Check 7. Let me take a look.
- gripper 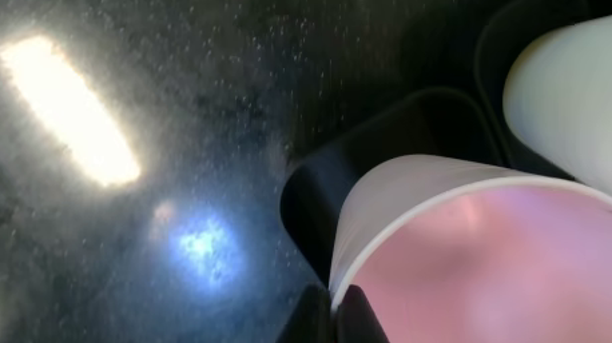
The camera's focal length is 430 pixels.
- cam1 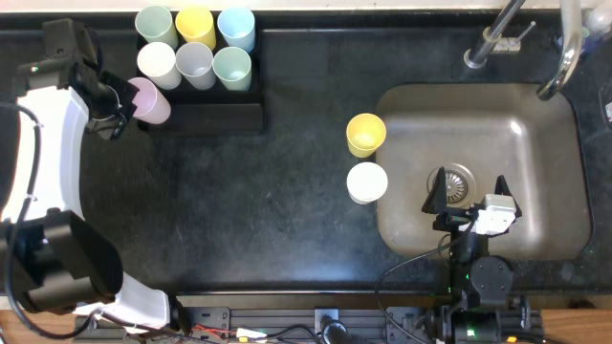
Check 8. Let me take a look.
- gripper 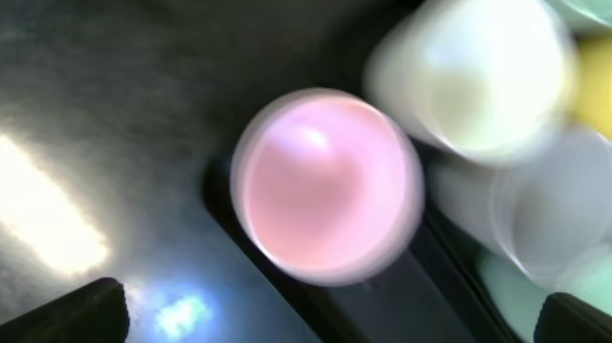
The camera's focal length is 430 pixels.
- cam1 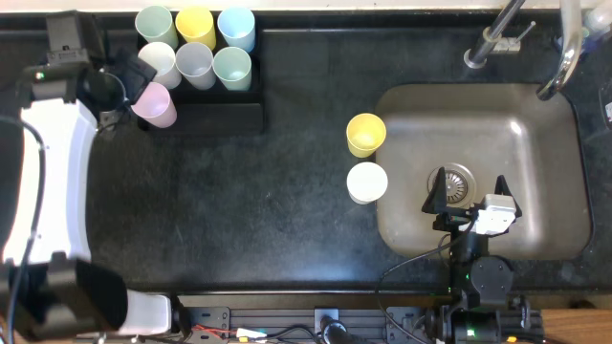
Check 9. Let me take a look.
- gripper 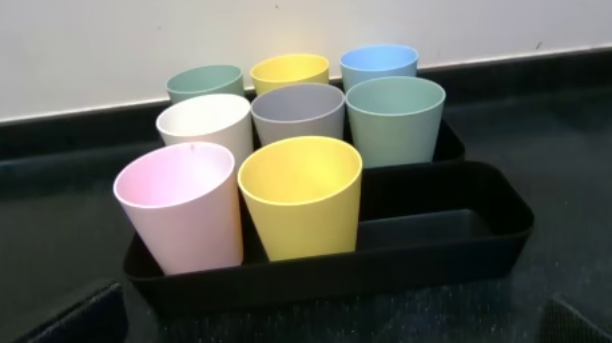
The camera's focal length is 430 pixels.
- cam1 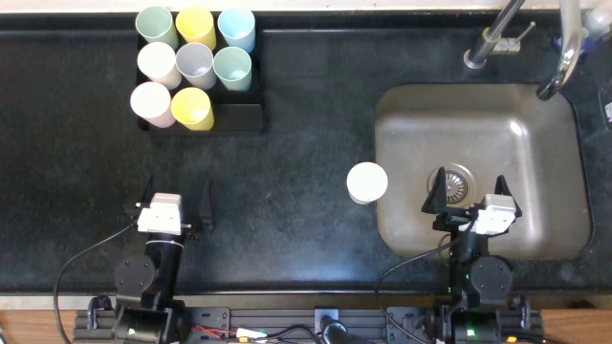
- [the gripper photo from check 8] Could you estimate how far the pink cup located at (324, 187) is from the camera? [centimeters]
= 18.8
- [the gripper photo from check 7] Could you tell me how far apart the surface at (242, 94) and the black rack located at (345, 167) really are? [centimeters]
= 6.0
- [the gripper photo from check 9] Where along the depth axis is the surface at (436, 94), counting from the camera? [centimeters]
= 34.6
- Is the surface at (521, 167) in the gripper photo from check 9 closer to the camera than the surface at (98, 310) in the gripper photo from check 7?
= No
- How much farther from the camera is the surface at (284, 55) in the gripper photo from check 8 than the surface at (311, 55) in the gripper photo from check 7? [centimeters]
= 6.2
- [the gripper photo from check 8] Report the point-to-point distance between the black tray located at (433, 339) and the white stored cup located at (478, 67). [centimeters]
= 19.3
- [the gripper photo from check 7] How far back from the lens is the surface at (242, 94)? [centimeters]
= 19.7
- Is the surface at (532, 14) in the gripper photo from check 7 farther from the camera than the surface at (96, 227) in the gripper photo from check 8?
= No
